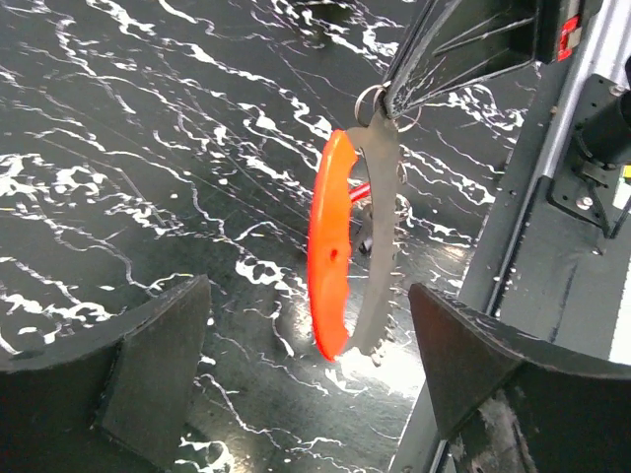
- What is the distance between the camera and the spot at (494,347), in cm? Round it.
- About 9 cm from the camera.
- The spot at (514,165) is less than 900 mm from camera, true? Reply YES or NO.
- YES
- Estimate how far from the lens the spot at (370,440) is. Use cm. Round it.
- Estimated at 33 cm.
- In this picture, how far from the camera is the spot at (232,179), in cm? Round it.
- It's about 38 cm away.
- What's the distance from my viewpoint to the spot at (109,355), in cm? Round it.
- Somewhere near 8 cm.
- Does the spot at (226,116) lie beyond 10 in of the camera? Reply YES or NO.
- YES
